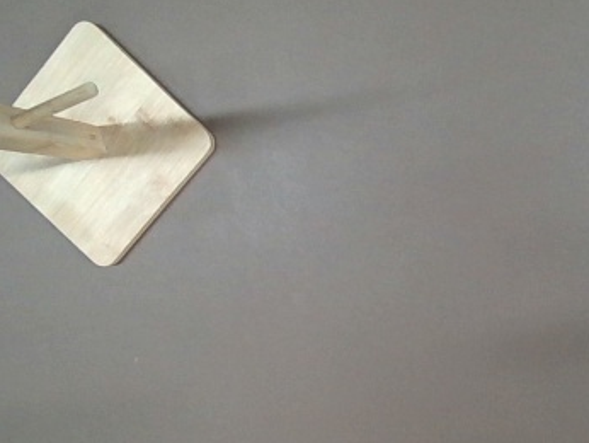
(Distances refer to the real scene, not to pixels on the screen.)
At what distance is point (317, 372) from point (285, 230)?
132 millimetres

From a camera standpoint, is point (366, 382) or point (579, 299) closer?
point (579, 299)

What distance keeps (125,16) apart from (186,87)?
0.082 m

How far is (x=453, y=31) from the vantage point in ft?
1.860

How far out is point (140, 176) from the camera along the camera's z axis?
24.52 inches

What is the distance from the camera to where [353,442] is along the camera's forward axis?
1.946 ft

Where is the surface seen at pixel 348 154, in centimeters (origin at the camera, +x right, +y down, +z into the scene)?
(4.8, -5.8, 58.9)

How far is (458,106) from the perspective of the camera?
0.567 metres

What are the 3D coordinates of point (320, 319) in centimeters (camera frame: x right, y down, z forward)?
(2.5, 8.9, 59.7)

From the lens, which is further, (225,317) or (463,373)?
(225,317)

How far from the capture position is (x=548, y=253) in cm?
55.2

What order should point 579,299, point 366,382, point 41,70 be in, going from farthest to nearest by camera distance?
point 41,70 → point 366,382 → point 579,299

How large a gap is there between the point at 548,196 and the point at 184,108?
33.0 cm

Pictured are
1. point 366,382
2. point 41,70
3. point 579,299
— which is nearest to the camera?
point 579,299

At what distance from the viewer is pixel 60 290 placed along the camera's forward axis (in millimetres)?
651

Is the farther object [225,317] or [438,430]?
[225,317]

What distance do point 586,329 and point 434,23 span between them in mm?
295

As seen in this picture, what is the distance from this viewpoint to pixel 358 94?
58.6 centimetres

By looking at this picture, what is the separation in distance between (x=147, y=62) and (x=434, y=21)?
0.838 feet

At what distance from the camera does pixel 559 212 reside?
1.804 feet

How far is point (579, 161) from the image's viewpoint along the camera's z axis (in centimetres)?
54.6

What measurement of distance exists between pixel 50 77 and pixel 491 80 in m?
0.390

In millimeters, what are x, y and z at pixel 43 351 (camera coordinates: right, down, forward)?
(-239, 127, 657)
